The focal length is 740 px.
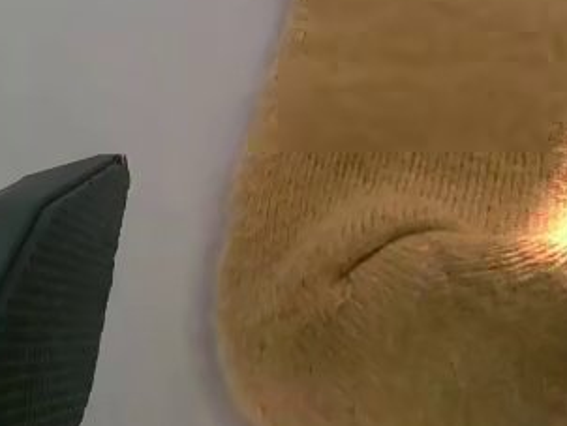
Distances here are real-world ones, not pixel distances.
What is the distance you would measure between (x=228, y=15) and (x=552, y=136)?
0.071 metres

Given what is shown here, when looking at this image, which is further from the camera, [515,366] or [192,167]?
[192,167]

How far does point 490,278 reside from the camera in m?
0.092

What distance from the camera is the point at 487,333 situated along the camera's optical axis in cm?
9.2

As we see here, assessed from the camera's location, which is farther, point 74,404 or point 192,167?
point 192,167

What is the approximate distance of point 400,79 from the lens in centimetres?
12.6

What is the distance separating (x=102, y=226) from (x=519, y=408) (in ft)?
0.181

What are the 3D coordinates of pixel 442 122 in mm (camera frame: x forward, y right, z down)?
(119, 26, -15)

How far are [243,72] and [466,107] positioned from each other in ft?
0.145

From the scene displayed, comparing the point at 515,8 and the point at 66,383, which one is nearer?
the point at 66,383

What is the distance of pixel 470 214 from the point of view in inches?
4.25

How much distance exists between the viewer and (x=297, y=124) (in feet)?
0.410

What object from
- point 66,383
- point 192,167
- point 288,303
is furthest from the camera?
point 192,167

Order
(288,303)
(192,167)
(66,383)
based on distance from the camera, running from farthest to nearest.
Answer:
(192,167), (288,303), (66,383)

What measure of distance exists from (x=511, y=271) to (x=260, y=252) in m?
0.038

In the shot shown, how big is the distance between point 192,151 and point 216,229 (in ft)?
0.058

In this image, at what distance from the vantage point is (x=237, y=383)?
10.5 centimetres

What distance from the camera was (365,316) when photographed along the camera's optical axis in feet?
0.317

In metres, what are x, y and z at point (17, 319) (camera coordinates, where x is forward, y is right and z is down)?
(0.068, -0.024, 0.009)

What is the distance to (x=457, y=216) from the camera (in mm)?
107

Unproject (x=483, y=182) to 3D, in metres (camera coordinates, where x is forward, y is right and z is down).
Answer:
(0.112, 0.030, -0.004)

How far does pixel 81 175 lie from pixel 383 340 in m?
0.042

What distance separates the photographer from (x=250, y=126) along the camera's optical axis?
0.434 feet
